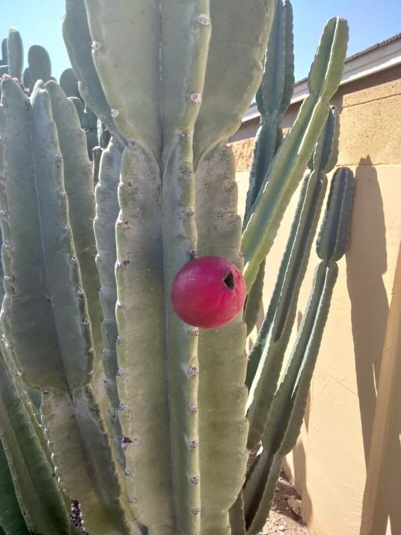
To grasp the ripe red fruit, the gripper must open about 2.4 inches.
The camera sees the ripe red fruit at a depth of 19.9 inches.
